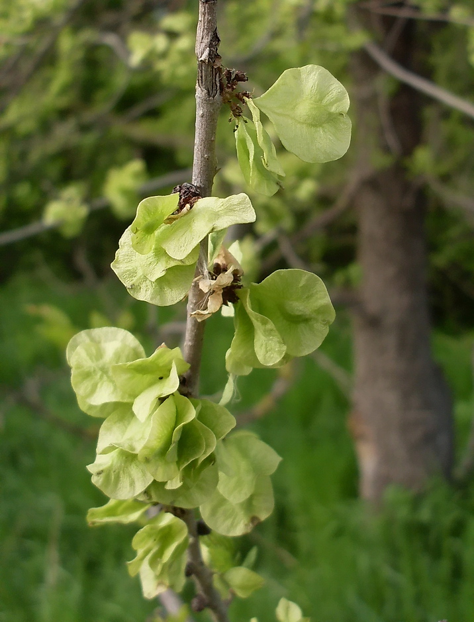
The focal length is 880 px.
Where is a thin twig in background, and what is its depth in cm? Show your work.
Pixel: (320, 218)
Opposite edges: (262, 270), (369, 174)
Apparent span = sqrt((369 - 262)**2 + (270 - 174)**2) = 144 px
Physical span ~ 30.5 cm
Depth = focal length * physical span / apparent span = 880 * 30.5 / 144 = 186.4 cm
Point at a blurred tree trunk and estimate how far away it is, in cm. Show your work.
Pixel: (392, 293)
Opposite edges: (382, 22), (402, 485)
Apparent span = sqrt((402 - 382)**2 + (485 - 22)**2) = 463 px
Physical span ~ 101.1 cm
Depth = focal length * physical span / apparent span = 880 * 101.1 / 463 = 192.2 cm
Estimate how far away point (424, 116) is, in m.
1.941
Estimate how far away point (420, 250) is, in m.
1.899
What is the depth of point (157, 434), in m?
0.536
